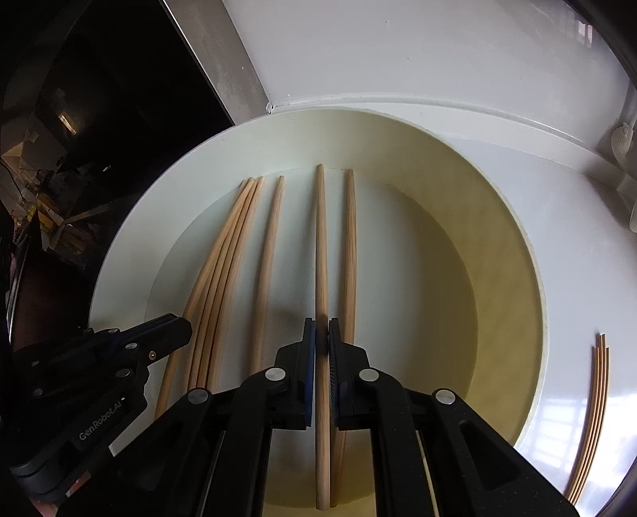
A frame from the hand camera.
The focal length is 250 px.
### does the lone chopstick located at 269,247 sit further than 400 millimetres away from the lens
no

### Checking: how far is the lone chopstick located at 269,247 from the basin located at 514,223? Report lengths in millimeters.
151 millimetres

### What depth does the camera see the basin located at 514,223 at? Report lengths in millimeters.
84 millimetres

### What's the camera's distance to the bundled group located at 223,259? Report lengths in millimeters.
173 millimetres

### Can you tell how far the loose chopstick located at 350,247 is from the camera? Report lengths in millimeters.
157 millimetres

